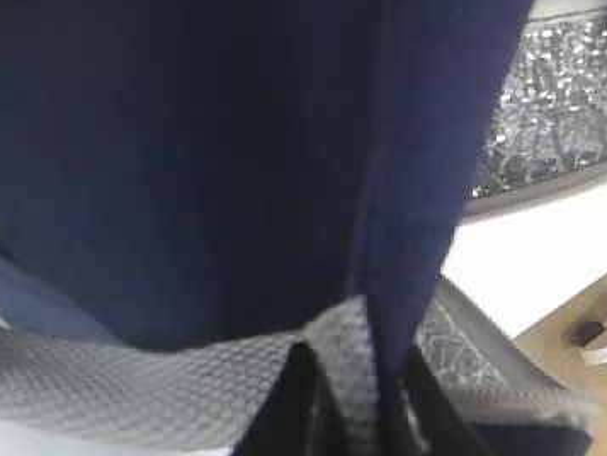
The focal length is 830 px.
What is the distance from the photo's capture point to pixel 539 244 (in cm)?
35.6

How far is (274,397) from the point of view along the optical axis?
0.10 metres

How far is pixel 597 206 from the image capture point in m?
0.37

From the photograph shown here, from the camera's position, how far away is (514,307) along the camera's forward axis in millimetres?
352

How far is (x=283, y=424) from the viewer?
94 mm

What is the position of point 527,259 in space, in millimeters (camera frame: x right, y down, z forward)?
(95, 13, 353)

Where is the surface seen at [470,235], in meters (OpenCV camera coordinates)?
(0.068, 0.003, 0.339)

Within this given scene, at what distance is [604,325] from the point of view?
1.45 m

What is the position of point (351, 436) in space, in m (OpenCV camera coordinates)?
(0.006, 0.025, 0.100)

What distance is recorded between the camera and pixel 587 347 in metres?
1.42

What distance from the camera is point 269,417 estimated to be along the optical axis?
3.76 inches

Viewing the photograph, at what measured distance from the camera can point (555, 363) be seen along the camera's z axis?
1.43 metres
